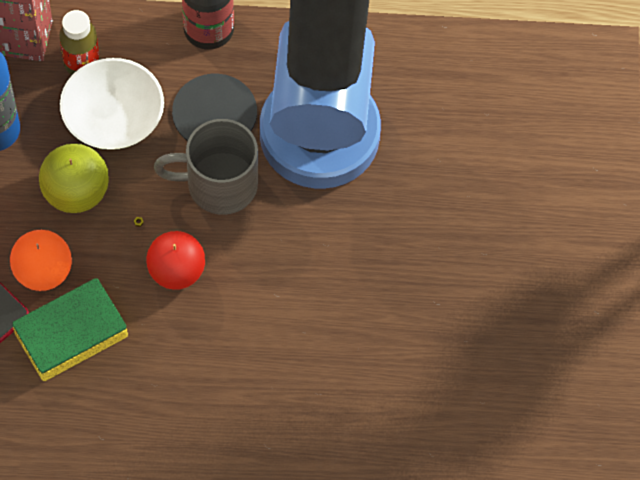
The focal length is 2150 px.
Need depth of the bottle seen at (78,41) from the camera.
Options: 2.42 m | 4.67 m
2.42 m
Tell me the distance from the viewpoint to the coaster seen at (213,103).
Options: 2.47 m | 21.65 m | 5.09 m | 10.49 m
2.47 m
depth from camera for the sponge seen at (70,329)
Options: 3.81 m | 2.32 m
2.32 m
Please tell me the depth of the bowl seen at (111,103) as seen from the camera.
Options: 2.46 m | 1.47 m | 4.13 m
2.46 m
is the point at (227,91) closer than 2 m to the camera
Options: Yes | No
No
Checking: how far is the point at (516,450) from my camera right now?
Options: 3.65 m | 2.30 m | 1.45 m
2.30 m
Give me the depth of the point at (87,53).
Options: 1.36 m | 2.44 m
2.44 m
